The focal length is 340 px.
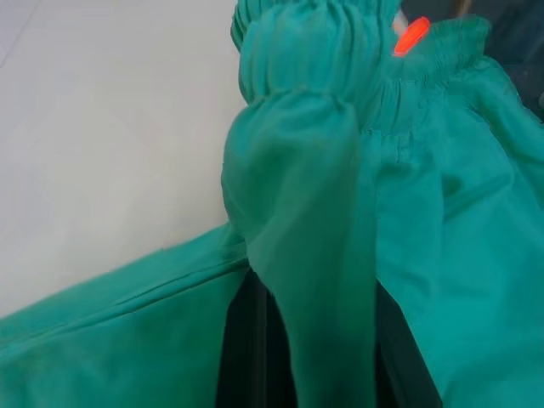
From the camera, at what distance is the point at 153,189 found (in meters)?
0.216

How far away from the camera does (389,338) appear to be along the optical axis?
2.54 inches

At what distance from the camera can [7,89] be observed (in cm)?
29.7

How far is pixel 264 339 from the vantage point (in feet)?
0.201

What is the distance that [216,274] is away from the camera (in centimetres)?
9.5

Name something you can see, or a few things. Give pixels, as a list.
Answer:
- waistband [299,55]

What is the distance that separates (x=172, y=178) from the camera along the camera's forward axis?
0.219m

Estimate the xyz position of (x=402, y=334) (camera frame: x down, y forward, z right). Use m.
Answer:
(0.025, 0.066, 0.025)

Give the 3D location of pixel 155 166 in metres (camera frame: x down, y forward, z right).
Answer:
(-0.027, 0.227, -0.079)

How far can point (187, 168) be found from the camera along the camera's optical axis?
223 mm

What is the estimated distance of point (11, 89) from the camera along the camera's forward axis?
297mm
